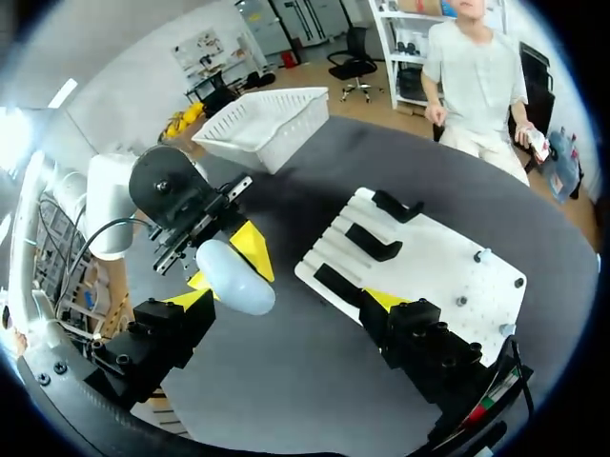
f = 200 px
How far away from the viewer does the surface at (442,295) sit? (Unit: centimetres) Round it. The depth is 17 cm.
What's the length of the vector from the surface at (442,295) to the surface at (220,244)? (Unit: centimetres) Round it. Roughly 23 cm in a straight line.
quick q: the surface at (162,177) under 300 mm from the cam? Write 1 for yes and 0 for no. 1
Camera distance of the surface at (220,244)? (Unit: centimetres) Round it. Maybe 12 cm.
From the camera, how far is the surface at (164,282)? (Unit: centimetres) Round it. It's 35 cm away.
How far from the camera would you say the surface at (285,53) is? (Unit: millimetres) Somewhere near 3331 mm.
